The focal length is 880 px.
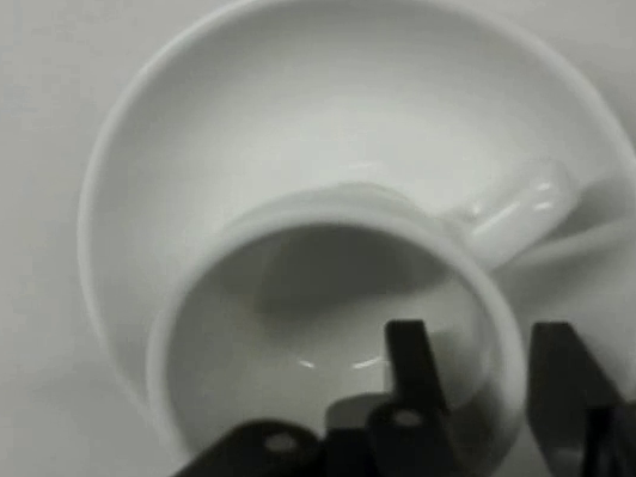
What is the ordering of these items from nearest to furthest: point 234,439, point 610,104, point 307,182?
point 234,439
point 610,104
point 307,182

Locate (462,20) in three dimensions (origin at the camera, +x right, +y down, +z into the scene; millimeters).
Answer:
(27, -40, 164)

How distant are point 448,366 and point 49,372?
10.3 centimetres

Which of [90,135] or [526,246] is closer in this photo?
[526,246]

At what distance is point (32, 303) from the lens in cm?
21.9

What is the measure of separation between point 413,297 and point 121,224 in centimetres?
6.7

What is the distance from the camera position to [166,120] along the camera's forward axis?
0.18m

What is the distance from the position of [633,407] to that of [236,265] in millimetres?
96

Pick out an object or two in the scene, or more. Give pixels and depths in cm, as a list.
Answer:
- mug (331, 206): 17.9 cm

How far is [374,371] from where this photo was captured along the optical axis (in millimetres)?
203

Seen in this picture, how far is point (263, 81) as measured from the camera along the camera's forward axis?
0.18 m

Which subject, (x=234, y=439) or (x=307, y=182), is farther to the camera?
(x=307, y=182)

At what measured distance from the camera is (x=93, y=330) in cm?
20.7

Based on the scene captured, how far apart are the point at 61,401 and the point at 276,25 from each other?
116 millimetres

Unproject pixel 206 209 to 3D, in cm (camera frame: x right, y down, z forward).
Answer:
(-2.5, -0.6, 19.6)

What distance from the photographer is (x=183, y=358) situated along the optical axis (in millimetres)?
194

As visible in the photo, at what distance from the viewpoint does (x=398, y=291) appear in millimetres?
197

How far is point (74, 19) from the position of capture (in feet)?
0.62
